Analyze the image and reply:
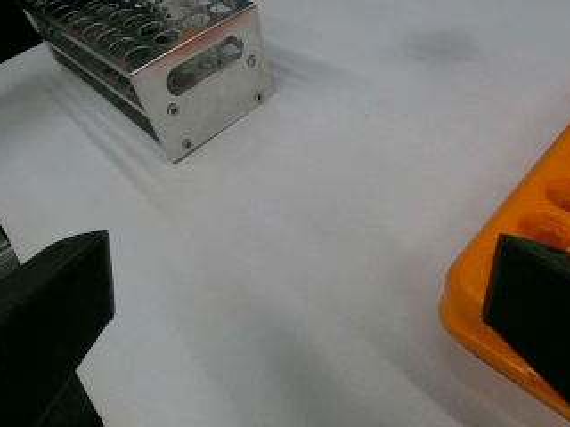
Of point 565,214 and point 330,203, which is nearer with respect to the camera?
point 565,214

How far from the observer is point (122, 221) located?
0.826ft

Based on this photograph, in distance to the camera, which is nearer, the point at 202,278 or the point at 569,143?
the point at 569,143

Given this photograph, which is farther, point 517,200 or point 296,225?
point 296,225

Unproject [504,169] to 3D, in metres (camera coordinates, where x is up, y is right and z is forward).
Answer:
(0.025, 0.126, 0.231)

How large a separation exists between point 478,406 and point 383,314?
0.167ft

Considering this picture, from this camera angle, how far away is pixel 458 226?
0.696 feet

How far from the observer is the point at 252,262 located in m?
0.217

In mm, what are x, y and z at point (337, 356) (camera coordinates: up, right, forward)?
(-66, 24, 178)

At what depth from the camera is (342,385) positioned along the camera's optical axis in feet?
0.559

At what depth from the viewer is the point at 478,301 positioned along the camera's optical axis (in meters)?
0.137

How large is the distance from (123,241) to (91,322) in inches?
6.89

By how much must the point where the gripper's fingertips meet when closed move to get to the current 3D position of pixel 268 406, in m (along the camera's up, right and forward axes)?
(-0.076, -0.008, 0.056)

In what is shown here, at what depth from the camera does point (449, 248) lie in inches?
8.06

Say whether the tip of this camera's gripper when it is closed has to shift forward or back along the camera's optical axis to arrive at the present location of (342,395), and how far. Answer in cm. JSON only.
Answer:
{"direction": "forward", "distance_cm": 5.5}

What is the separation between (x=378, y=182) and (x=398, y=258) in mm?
55

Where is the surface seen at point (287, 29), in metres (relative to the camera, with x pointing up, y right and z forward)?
(0.181, 0.002, 0.380)

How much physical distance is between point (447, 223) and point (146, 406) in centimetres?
17.8

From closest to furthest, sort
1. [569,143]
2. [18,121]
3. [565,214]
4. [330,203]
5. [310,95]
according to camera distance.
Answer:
[565,214] < [569,143] < [330,203] < [310,95] < [18,121]

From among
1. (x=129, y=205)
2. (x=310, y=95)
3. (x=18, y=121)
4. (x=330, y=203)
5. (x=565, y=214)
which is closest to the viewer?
(x=565, y=214)

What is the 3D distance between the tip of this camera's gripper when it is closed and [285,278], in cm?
9.8

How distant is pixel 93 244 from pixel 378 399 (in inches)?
5.40

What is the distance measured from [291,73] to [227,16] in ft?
0.295

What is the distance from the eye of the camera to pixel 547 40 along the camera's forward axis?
303mm

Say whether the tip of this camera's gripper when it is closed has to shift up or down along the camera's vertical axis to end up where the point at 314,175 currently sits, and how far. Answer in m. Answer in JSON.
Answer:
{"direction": "up", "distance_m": 0.033}

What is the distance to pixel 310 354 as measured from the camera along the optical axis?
180mm

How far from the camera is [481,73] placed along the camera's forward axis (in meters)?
0.289
